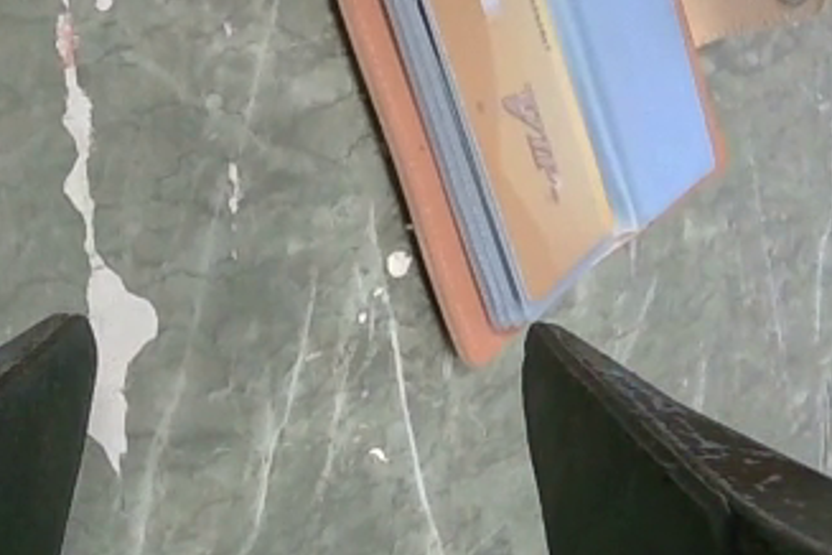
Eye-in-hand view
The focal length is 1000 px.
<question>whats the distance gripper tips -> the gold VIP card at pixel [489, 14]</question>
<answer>0.137 metres.</answer>
